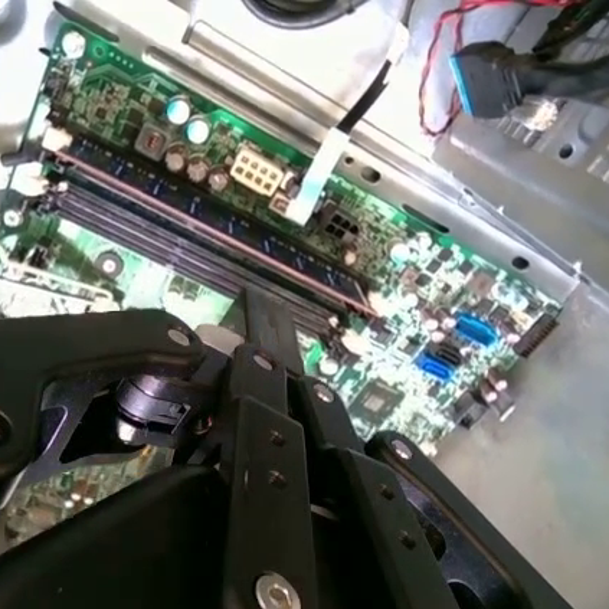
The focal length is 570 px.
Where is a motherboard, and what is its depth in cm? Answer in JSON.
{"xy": [156, 205], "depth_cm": 20.4}
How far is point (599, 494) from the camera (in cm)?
21.7
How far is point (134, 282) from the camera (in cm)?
25.3
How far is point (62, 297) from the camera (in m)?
0.243
